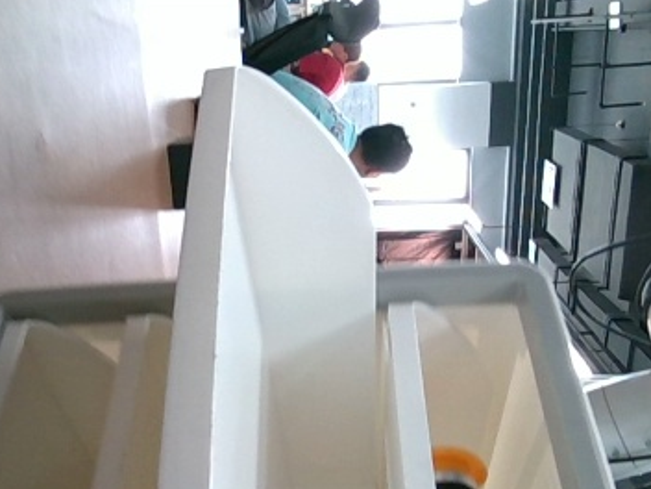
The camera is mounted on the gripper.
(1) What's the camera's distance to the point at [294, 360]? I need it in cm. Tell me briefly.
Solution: The distance from the camera to the point at [294, 360] is 34.0 cm.
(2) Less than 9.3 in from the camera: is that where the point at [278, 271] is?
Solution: no
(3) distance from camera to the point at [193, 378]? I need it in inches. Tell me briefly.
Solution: Measured from the camera, the point at [193, 378] is 6.4 in away.
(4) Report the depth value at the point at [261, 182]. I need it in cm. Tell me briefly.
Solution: Measured from the camera, the point at [261, 182] is 29.6 cm away.
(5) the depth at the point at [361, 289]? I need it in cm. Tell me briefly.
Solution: From the lens, the point at [361, 289] is about 33.5 cm away.
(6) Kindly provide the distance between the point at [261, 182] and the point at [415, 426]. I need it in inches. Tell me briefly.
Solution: The Euclidean distance from the point at [261, 182] to the point at [415, 426] measures 4.8 in.
